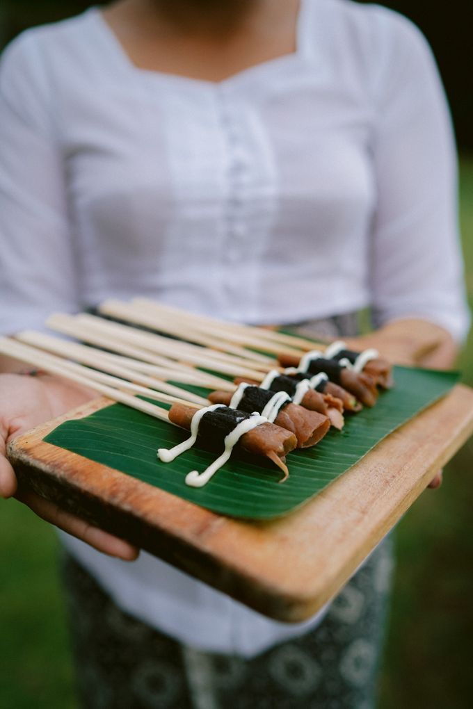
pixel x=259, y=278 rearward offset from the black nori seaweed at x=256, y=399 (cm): 22.4
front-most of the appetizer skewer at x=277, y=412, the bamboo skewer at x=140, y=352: appetizer skewer
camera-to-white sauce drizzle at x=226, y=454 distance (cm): 50.8
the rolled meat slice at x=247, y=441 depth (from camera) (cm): 49.9
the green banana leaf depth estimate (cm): 50.3
